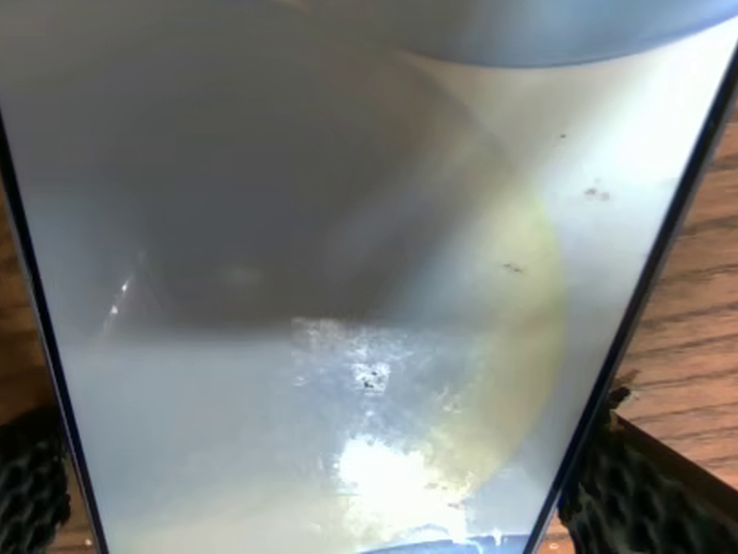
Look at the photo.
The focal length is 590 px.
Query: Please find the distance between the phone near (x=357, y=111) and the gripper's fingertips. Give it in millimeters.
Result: Around 58 mm.
